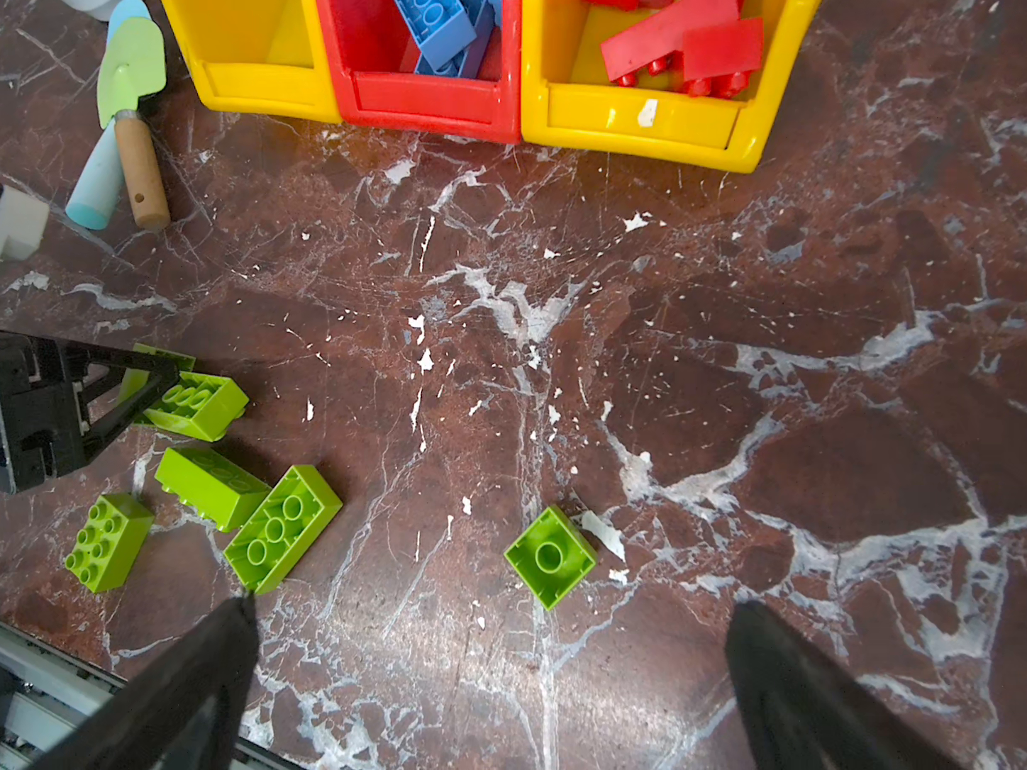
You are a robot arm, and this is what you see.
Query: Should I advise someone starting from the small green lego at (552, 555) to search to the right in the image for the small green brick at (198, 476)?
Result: no
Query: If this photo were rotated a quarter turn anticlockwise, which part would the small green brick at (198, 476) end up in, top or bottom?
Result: bottom
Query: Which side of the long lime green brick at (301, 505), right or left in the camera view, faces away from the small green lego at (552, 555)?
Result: left
